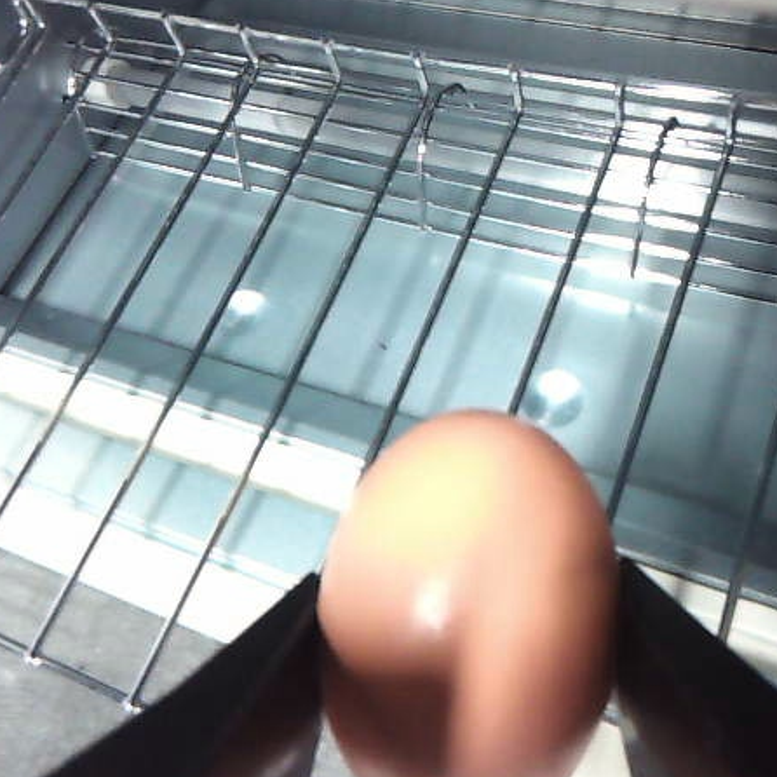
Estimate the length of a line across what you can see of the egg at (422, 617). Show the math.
Actual span ≈ 3.7 cm
Endpoints: (319, 617), (614, 617)
Apparent span = 614 − 319 = 295 px
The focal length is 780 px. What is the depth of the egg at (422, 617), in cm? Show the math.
Depth = focal length × actual span ÷ apparent span = 780 × 3.7 ÷ 295 = 9.8 cm
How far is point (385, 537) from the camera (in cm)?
9.7
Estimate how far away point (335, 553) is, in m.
0.10
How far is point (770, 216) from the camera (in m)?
0.22
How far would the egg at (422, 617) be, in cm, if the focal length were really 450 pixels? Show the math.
Depth = focal length × actual span ÷ apparent span = 450 × 3.7 ÷ 295 = 5.6 cm
